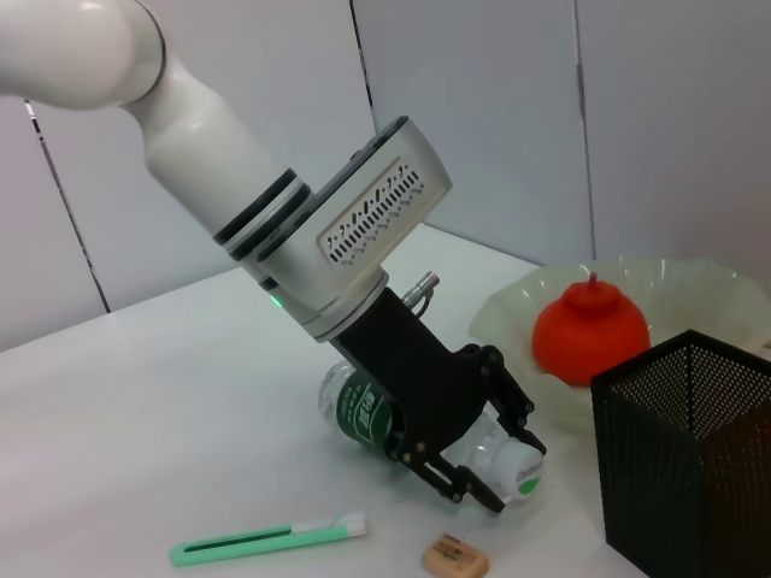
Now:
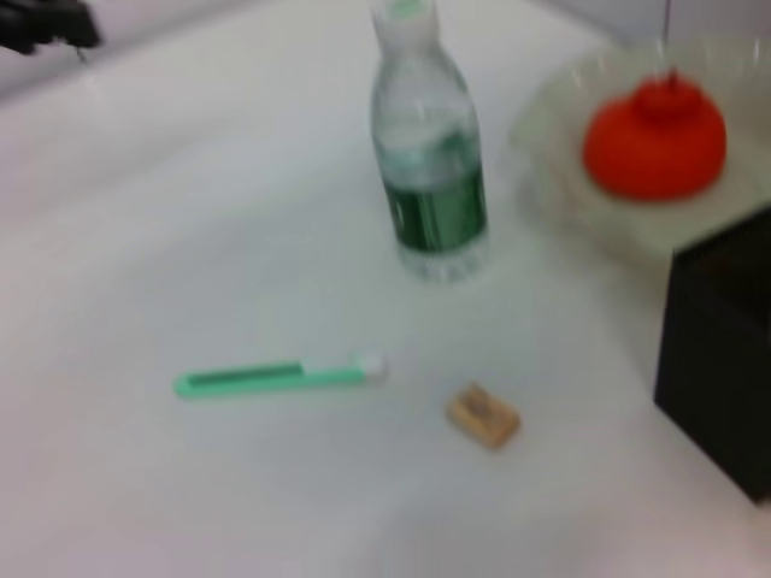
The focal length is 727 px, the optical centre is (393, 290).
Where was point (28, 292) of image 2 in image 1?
[38, 488]
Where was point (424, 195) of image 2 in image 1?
hidden
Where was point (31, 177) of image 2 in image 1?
[50, 398]
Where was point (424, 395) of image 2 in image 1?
[401, 548]
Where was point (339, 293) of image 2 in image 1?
[324, 470]
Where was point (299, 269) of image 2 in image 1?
[289, 453]
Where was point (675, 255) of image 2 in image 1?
[592, 382]
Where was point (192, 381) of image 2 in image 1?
[185, 548]
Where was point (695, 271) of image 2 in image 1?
[608, 391]
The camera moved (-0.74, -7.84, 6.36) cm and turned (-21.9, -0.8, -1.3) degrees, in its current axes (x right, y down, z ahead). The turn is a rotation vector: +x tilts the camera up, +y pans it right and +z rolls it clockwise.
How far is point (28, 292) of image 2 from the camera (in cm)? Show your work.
In image 1: (38, 488)
Lens distortion: small
Corrected for the turn = (38, 488) rotated by (21.9, 0.8, 1.3) degrees = (59, 197)
Parallax in y = 197 − 292 = -95 px
Pixels from centre = 197 − 290 = -93 px
Depth = (focal length × move down − pixels from centre × move ahead) ÷ parallax = (727 × (-7.84) − (-93) × 6.36) ÷ (-95) = (-5699.68 − (-591.48)) ÷ (-95) = -5108.2 ÷ (-95) = 53.8 cm
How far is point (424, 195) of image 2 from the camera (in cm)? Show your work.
In image 1: hidden, so can't triangulate
Depth by eye ≈ 40.6 cm
